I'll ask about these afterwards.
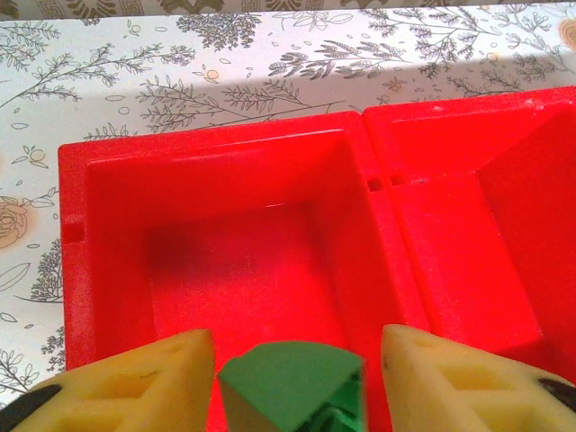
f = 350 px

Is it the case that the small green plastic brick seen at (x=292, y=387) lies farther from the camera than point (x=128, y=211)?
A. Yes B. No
B
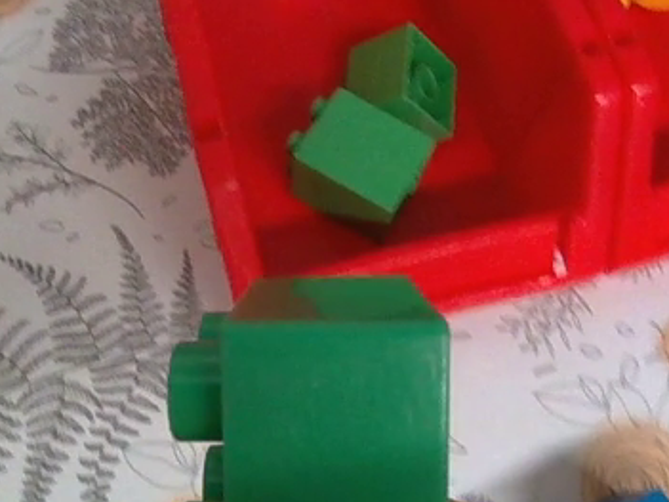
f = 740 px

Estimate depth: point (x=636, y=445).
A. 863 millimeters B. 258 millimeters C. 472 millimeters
B
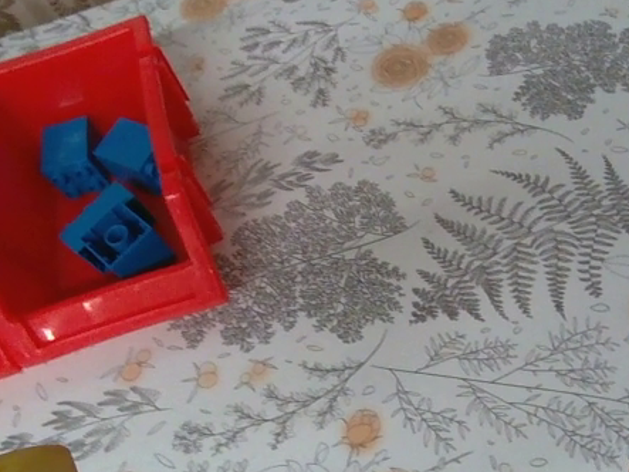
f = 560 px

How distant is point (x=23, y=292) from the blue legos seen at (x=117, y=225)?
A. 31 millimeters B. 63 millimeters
B
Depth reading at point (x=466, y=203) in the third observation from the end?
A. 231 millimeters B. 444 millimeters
A
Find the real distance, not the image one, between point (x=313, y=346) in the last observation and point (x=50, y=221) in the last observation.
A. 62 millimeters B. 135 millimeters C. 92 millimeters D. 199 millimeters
D
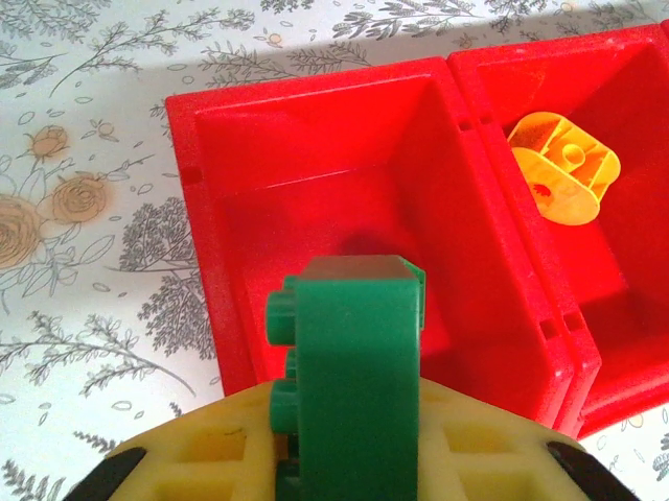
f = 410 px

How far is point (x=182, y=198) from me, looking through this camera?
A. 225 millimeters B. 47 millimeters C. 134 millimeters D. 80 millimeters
A
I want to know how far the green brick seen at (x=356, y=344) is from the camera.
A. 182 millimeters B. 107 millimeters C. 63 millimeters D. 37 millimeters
C
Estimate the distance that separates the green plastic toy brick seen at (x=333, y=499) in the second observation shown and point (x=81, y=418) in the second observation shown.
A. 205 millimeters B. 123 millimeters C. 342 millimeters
A
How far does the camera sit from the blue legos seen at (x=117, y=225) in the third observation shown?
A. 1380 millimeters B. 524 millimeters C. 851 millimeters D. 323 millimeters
D
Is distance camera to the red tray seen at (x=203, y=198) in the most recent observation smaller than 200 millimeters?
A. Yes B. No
A
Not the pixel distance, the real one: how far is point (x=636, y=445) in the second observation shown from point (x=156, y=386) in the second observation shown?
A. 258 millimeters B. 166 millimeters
B
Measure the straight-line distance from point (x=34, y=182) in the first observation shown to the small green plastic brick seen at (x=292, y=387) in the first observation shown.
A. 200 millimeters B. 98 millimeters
A
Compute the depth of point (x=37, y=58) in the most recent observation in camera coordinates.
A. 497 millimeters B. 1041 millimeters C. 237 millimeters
C
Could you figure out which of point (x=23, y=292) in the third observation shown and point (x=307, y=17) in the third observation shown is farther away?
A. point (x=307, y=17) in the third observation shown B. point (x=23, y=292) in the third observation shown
A
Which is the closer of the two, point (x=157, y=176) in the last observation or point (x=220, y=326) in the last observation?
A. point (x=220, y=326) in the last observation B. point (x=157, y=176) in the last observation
A
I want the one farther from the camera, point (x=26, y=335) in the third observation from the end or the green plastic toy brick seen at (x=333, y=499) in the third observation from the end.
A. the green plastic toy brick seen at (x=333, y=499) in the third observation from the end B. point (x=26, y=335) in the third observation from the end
B
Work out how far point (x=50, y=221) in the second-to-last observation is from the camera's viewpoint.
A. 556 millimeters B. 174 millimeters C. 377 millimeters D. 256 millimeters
C
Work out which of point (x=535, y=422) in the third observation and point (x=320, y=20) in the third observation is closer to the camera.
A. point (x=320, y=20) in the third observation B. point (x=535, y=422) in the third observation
B
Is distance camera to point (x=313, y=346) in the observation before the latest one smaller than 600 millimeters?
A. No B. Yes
B
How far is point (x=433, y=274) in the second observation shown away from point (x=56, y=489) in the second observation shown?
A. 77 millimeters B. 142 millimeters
B
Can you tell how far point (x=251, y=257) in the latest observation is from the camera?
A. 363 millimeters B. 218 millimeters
B
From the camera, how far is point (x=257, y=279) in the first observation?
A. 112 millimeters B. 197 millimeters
B
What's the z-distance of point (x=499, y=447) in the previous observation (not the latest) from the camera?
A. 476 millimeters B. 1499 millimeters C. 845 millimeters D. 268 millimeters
D
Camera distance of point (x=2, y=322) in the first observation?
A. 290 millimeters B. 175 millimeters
B
